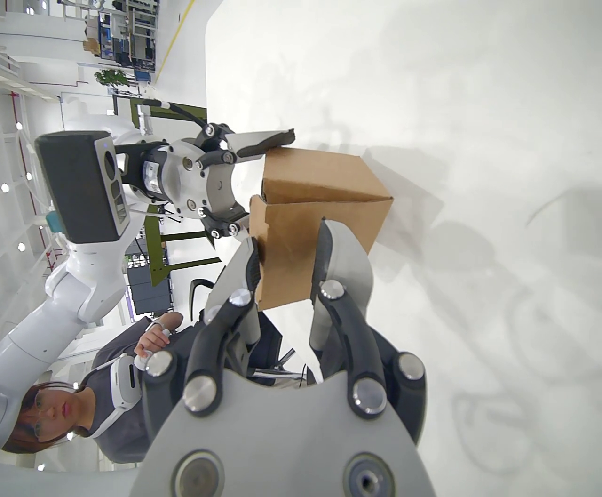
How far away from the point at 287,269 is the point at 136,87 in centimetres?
710.6

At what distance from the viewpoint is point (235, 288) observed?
0.307 feet

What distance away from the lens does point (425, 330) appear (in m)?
0.187

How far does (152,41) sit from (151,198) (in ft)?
21.243

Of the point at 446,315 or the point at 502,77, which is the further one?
the point at 446,315

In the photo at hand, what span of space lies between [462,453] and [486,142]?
0.826 ft

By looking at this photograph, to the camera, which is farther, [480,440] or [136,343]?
[136,343]

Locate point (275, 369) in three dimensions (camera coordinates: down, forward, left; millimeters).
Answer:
(449, 742, 67)

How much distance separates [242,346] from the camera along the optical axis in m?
0.082

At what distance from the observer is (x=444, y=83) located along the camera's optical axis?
14.9 cm

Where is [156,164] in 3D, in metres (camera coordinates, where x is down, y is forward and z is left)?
(-0.068, 0.205, 0.130)

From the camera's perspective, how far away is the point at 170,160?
0.202 meters

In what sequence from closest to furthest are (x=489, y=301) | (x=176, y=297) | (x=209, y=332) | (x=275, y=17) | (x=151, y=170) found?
(x=209, y=332) < (x=489, y=301) < (x=151, y=170) < (x=275, y=17) < (x=176, y=297)

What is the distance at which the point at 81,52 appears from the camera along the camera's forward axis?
4030 mm

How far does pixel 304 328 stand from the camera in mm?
353

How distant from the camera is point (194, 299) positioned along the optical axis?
3.465ft

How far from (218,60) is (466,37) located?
491 millimetres

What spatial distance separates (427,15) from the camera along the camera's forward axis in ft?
0.486

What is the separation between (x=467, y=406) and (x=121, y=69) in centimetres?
711.6

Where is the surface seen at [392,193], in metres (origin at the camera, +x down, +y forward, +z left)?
(-0.039, 0.195, -0.086)

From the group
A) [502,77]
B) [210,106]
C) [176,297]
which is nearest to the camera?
[502,77]

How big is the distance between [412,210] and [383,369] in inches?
5.94

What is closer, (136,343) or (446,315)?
(446,315)
